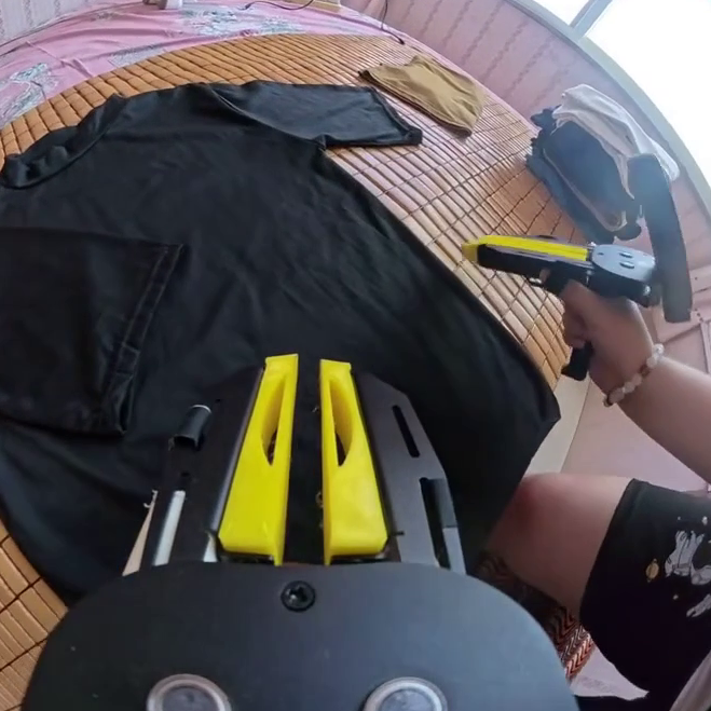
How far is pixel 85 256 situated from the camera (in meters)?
0.227

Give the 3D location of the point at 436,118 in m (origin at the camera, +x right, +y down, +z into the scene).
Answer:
(0.199, -0.524, 0.551)

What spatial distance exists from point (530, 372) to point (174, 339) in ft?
1.443

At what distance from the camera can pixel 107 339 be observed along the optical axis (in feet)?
0.711

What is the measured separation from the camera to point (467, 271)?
1.344 feet

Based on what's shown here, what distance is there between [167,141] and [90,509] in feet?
1.482

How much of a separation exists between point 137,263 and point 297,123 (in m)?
0.334

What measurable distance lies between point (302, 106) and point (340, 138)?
11.8 cm

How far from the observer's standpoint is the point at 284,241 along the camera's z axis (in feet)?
1.035

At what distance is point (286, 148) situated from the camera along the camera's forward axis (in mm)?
361

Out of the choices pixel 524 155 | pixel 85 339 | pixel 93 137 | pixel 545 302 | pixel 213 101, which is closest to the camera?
pixel 85 339

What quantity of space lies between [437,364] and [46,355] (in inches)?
15.98

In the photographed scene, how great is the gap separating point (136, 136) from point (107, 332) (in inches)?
12.10

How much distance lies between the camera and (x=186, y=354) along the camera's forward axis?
9.54 inches

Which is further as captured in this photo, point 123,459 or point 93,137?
point 93,137

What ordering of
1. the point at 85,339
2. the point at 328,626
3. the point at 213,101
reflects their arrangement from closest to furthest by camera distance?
the point at 328,626, the point at 85,339, the point at 213,101

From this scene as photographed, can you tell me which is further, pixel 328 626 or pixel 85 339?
pixel 85 339

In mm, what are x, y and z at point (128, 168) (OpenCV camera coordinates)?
(-280, -245, 273)

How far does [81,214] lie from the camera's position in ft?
0.771

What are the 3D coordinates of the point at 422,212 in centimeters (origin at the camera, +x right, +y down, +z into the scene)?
(10.2, -20.8, 41.5)

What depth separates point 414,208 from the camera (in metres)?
0.411

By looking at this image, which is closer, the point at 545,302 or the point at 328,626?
the point at 328,626

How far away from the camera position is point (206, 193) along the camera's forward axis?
30.2 centimetres
